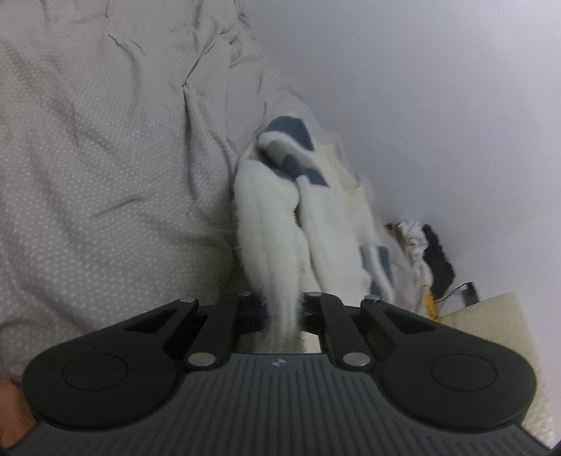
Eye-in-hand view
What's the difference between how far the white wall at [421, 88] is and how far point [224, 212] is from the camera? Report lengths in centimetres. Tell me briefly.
Roughly 66.3 cm.

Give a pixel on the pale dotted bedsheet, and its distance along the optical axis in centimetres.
[105, 175], 21.0 cm

